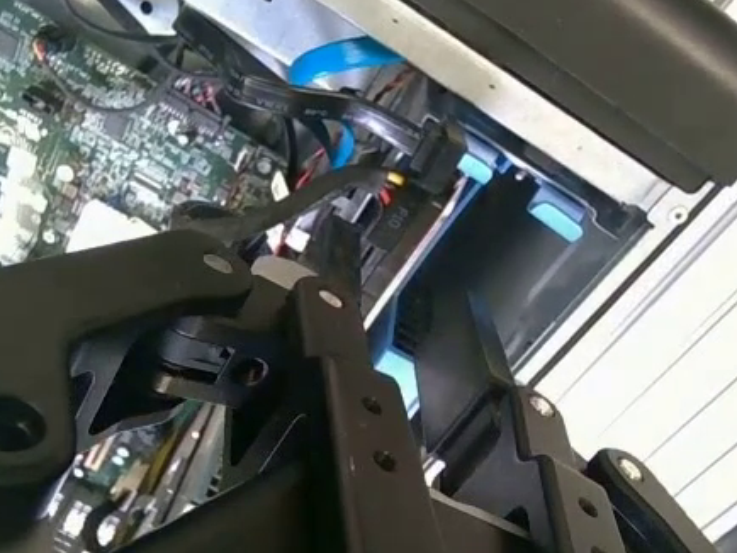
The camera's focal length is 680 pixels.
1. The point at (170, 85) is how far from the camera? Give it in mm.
321
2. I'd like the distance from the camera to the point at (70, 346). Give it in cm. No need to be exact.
8
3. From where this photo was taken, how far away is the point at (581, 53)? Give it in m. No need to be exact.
0.16
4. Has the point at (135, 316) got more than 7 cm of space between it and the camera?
yes
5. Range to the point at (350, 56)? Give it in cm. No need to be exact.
17
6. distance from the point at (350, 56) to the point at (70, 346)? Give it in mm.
118
